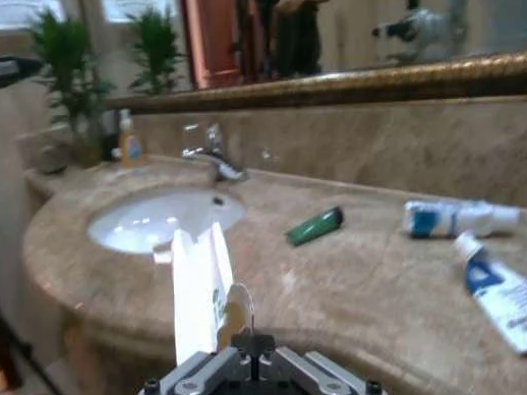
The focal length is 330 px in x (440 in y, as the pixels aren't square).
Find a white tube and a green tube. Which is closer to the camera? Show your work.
White tube: pixel (519, 307), depth ≈ 33.4 cm
Green tube: pixel (329, 221), depth ≈ 55.6 cm
Depths: 33.4 < 55.6
Closer: white tube
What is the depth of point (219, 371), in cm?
14.8
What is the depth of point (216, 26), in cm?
265.0
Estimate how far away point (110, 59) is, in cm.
162.8
